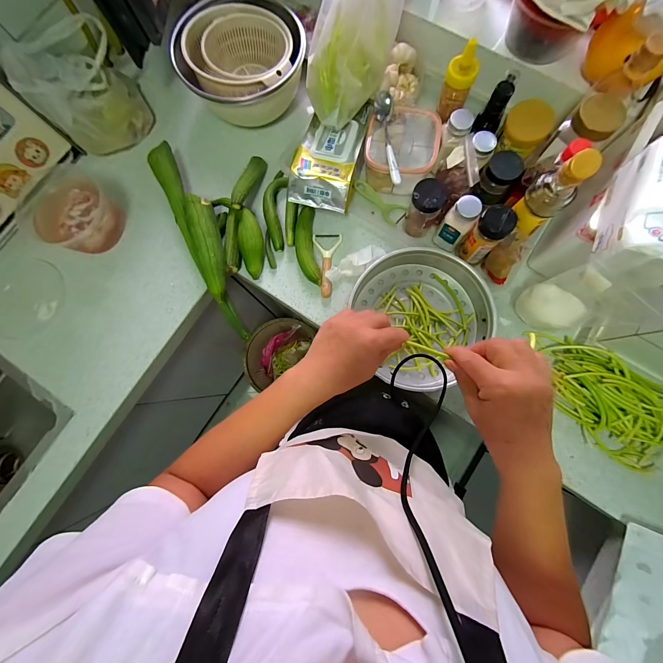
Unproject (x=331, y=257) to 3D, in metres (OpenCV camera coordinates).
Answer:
(0.000, -0.152, 0.621)

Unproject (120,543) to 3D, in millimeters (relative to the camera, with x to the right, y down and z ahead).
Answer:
(-146, 146, 209)

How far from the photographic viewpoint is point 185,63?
0.58 meters

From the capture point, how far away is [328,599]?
0.17 meters

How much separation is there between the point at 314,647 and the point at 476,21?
94.7 centimetres

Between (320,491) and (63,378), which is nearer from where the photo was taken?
(320,491)

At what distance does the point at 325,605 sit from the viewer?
170mm

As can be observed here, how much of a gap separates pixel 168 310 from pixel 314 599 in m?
0.60

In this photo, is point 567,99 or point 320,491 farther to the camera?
point 567,99

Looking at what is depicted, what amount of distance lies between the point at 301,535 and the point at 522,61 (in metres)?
0.82

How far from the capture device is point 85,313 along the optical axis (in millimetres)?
654

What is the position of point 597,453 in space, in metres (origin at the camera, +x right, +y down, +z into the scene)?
(0.475, 0.217, 0.540)

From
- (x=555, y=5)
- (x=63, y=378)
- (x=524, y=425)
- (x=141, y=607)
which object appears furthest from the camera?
(x=63, y=378)

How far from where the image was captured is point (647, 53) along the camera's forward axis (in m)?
0.41

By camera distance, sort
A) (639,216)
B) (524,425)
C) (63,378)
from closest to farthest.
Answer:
(524,425) → (639,216) → (63,378)

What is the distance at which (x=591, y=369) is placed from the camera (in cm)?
52.9

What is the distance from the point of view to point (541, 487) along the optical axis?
0.28 metres

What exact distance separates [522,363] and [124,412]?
27.78 inches

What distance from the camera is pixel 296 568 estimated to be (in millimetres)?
197

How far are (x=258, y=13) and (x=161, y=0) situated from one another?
174 millimetres

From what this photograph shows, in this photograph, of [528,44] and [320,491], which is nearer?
[320,491]

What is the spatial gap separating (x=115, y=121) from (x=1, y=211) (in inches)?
11.75

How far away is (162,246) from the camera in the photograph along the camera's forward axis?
65.2cm
